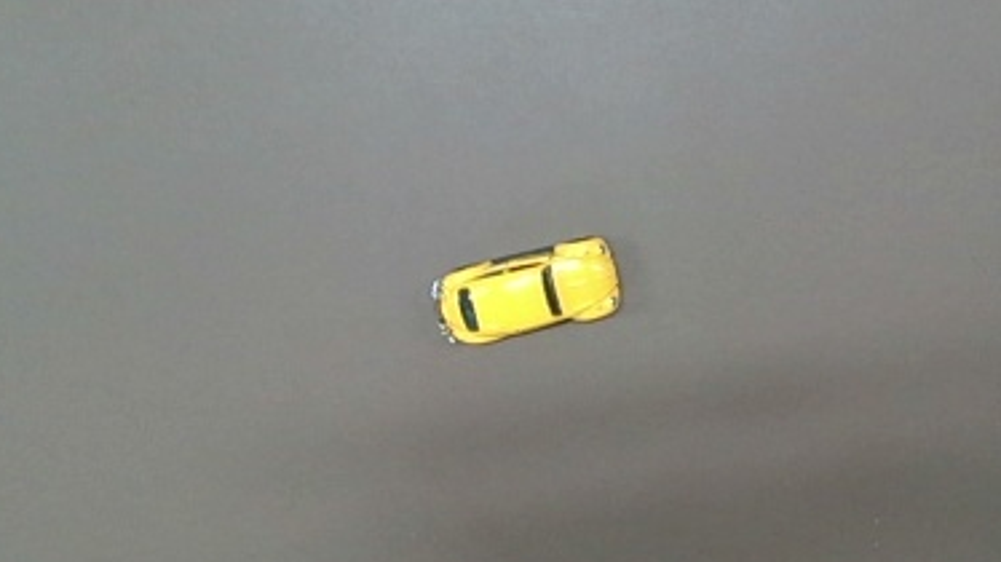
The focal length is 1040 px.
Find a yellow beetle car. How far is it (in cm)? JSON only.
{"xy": [525, 293], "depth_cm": 59.6}
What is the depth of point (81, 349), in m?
0.638
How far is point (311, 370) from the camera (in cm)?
63.9
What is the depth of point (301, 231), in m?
0.626
